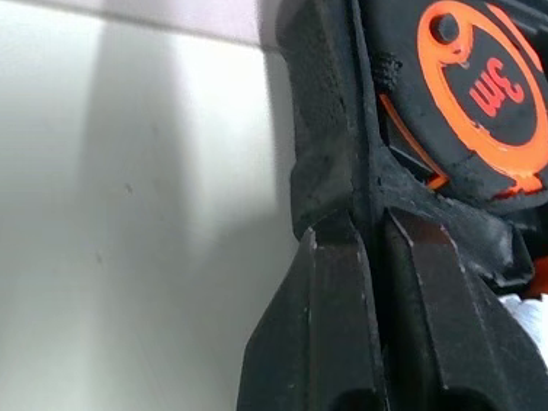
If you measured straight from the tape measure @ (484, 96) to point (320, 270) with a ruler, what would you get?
6.4 cm
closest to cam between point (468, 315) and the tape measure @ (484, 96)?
point (468, 315)
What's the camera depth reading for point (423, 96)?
10.7 cm
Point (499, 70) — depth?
12.1 cm
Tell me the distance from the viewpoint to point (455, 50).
11.6 cm
